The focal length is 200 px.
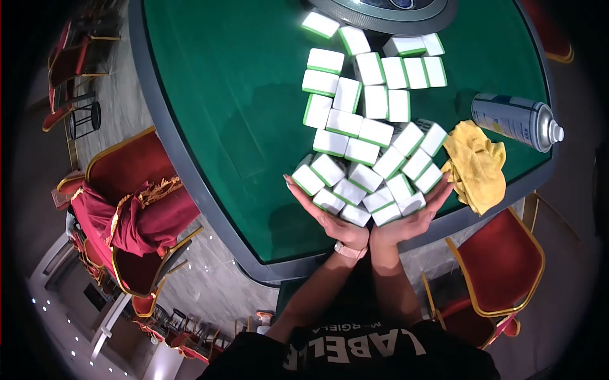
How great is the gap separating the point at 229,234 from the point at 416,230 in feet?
1.216

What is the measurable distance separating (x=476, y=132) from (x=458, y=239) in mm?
1579

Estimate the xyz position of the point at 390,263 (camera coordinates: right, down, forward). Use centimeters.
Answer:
(13.0, 11.6, 28.6)

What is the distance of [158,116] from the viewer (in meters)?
0.299

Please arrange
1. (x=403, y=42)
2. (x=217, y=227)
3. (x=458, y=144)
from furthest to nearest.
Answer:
(x=217, y=227)
(x=458, y=144)
(x=403, y=42)

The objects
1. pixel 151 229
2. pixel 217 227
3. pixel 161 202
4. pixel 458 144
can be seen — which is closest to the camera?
pixel 458 144

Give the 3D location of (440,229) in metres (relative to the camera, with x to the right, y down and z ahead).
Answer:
(0.275, 0.080, 0.343)

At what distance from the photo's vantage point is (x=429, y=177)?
241 mm

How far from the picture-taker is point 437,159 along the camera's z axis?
28.7 cm

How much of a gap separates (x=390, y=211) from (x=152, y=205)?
72.8 centimetres

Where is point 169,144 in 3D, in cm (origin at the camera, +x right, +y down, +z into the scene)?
(-30.4, -10.4, 33.0)

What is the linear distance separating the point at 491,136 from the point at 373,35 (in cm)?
28.3

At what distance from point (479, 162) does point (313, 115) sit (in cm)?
27.8

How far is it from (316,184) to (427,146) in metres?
0.163

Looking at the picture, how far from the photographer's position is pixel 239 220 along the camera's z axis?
0.396 metres

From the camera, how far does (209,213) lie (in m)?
0.392

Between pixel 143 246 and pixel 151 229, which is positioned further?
pixel 151 229

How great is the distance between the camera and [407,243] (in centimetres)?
38.4

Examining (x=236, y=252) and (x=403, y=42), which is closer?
(x=403, y=42)

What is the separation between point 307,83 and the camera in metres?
0.211

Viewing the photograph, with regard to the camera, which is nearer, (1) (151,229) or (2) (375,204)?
(2) (375,204)

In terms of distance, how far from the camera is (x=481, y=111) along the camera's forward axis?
0.663ft

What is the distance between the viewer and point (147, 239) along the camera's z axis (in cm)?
47.4
